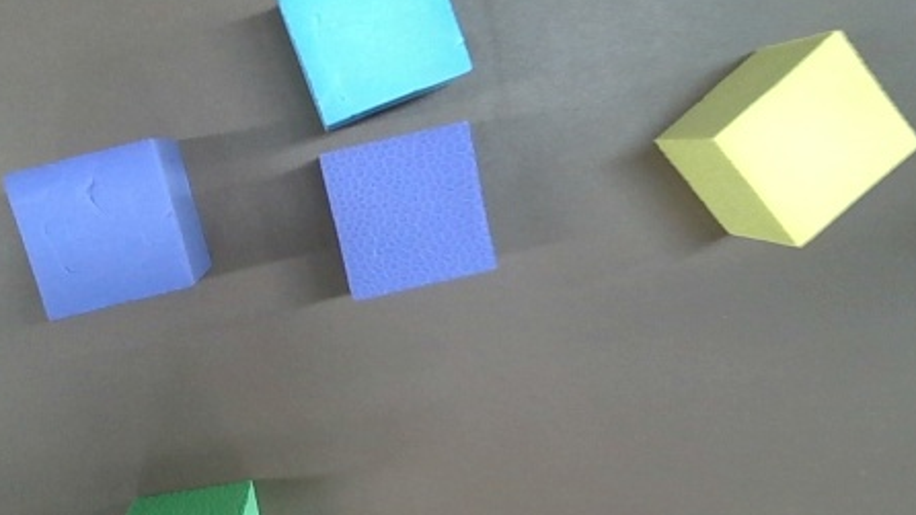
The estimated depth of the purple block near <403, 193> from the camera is 31.4 centimetres.
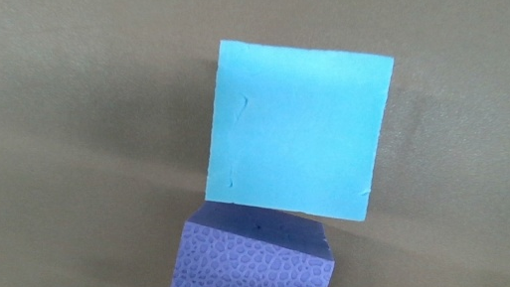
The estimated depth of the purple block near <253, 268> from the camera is 15.0 centimetres.
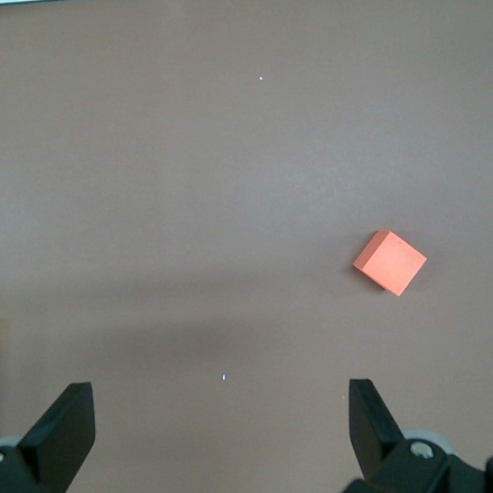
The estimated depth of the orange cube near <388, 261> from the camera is 55.1 centimetres.
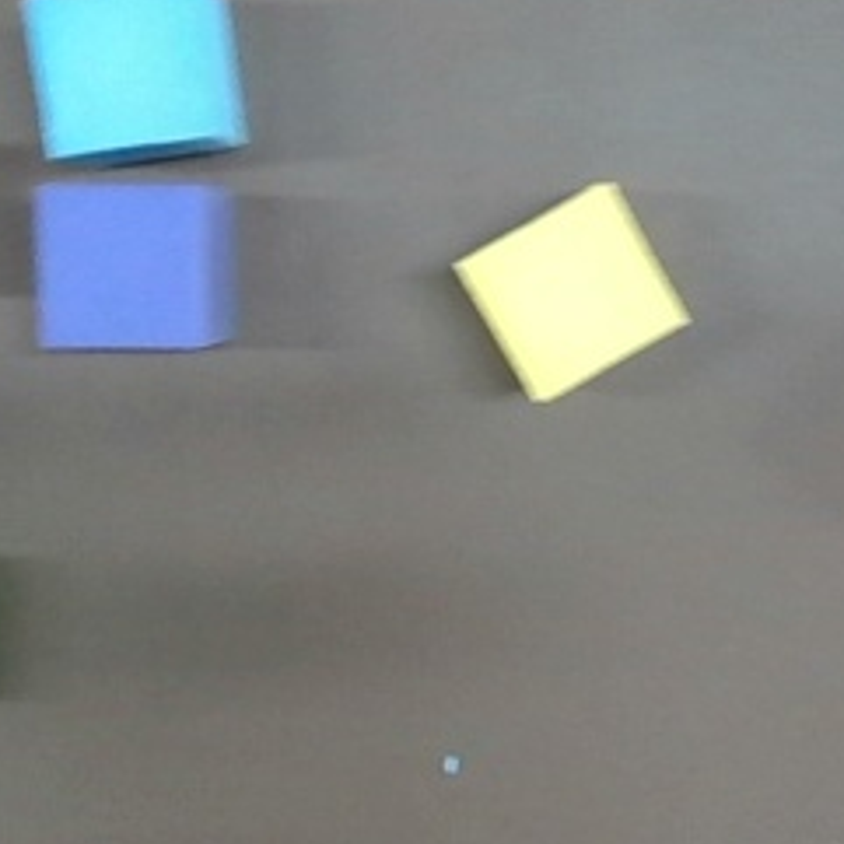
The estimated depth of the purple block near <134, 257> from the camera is 49.8 centimetres.
